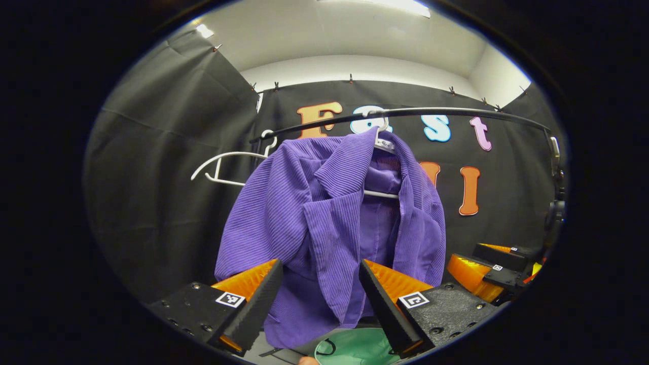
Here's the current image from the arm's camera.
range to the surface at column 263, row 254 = 0.18 metres
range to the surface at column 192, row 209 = 0.45 metres
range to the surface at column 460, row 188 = 0.60 metres
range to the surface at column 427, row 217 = 0.24 metres
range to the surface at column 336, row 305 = 0.16 metres
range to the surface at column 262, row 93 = 0.98 metres
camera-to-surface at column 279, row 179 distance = 0.20 metres
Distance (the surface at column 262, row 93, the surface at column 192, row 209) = 1.03 metres
